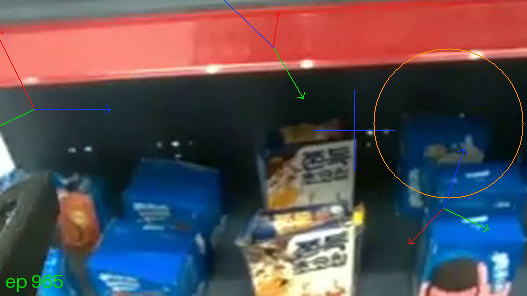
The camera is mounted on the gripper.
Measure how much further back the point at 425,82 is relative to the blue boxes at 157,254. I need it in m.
0.125 m.
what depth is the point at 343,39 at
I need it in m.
0.434 m.
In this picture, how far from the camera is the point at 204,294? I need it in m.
0.755 m.
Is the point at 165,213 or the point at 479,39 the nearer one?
The point at 479,39.
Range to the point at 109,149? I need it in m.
0.886 m.
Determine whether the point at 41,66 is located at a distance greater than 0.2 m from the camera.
Yes.
